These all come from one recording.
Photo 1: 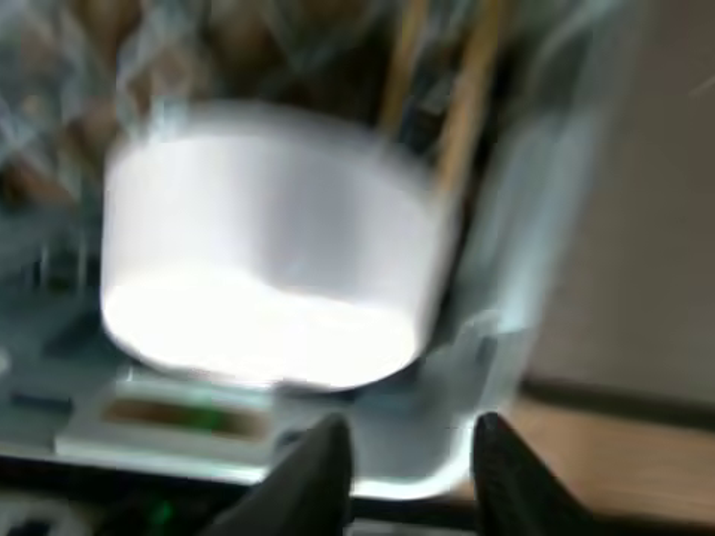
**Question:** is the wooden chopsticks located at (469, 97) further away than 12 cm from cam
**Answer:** Yes.

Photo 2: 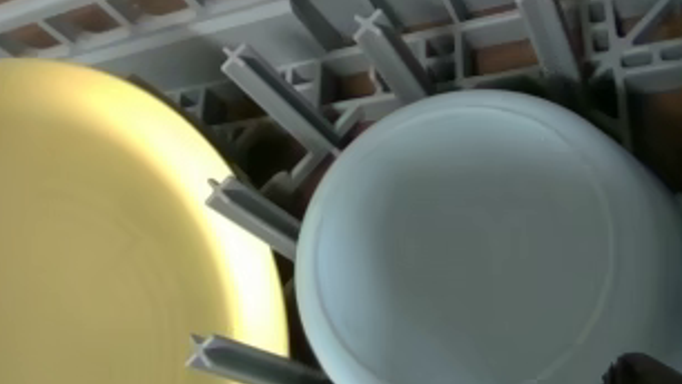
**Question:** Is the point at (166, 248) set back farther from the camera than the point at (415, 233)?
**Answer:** Yes.

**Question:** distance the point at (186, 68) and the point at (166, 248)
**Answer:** 11.3 cm.

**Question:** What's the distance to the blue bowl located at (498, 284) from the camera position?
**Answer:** 18.9 cm.

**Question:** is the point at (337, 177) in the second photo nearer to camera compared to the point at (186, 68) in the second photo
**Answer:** Yes.

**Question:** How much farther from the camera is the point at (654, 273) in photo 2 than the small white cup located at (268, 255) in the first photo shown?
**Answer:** 5.7 cm.

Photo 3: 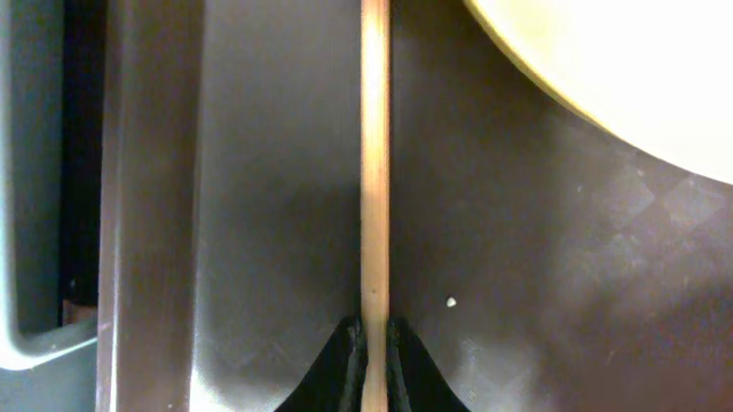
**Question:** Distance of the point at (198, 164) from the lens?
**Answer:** 9.5 cm.

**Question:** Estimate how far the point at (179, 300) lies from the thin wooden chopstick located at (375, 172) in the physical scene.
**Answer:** 6.0 cm.

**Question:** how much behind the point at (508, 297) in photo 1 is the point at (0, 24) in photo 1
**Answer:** 4.8 cm.

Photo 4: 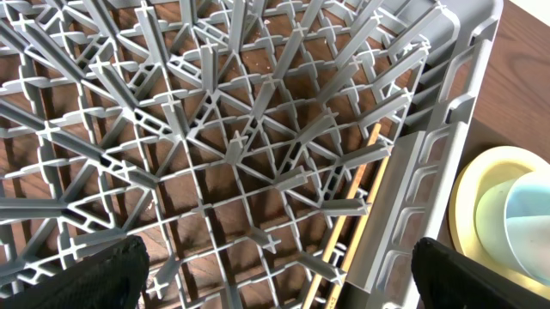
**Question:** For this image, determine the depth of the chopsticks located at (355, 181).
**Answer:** 28.9 cm.

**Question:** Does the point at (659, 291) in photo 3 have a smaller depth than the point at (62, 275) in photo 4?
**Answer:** No.

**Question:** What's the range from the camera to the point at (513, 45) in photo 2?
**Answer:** 31.5 cm.

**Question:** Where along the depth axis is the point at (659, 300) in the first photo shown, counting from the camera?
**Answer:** 24.1 cm.

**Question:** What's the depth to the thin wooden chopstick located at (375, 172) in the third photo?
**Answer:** 9.1 cm.

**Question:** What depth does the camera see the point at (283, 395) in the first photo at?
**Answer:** 19.0 cm.

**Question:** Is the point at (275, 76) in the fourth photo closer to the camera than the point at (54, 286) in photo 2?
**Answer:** No.

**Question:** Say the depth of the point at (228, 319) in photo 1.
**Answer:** 13.6 cm.

